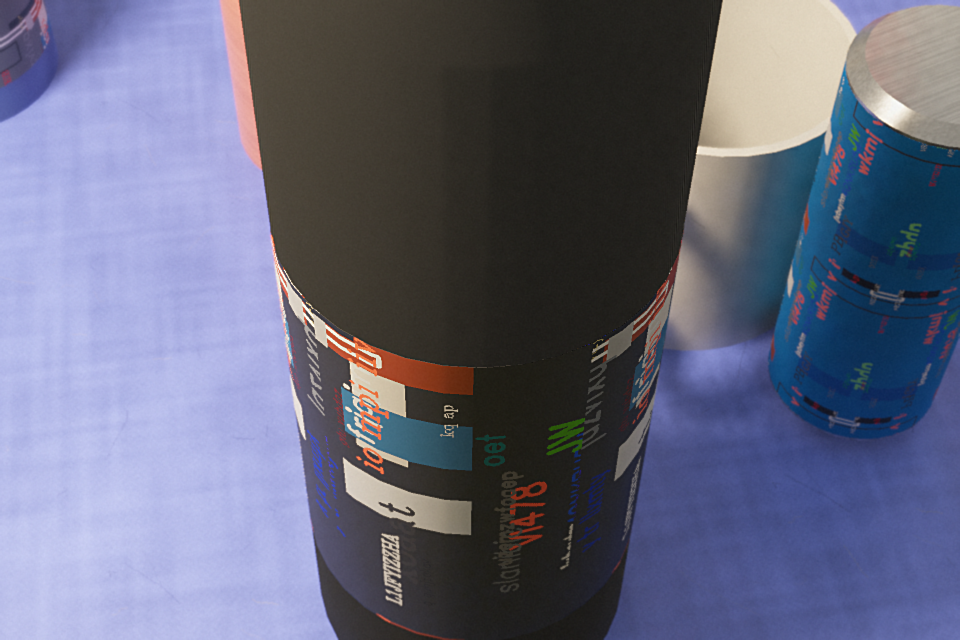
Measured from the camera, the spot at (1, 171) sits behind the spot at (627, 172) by 27.6 cm.
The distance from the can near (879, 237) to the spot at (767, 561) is 10.5 cm.
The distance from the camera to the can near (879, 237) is 40.5 cm.
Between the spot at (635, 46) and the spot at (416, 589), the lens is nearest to the spot at (635, 46).
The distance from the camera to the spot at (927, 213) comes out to 39.3 cm.
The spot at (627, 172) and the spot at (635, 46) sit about 3.0 cm from each other.
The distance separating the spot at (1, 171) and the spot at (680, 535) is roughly 27.2 cm.
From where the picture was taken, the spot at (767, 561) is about 45.0 cm away.
